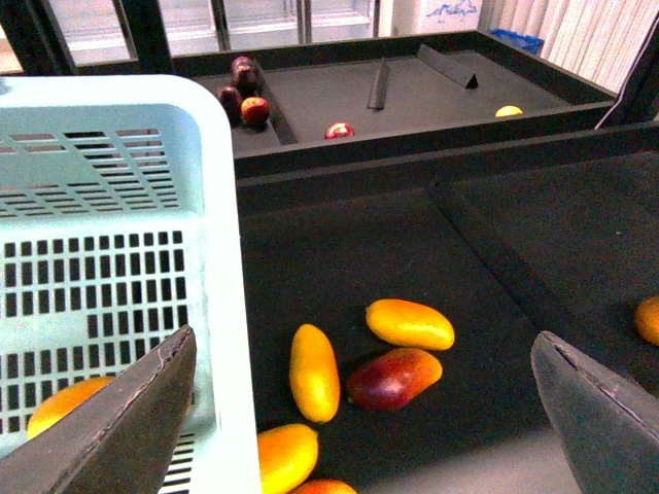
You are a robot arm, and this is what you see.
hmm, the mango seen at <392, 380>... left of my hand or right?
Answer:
right
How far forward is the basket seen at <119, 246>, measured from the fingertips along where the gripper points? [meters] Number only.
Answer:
0.281
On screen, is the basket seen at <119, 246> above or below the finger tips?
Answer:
above
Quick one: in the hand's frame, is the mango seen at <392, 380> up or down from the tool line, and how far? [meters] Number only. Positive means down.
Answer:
0.308
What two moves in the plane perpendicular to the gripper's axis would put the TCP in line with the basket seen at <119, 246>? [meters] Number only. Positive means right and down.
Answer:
-0.220, 0.131
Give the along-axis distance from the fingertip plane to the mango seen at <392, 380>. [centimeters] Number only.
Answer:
27.1
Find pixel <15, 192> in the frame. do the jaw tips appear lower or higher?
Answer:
lower
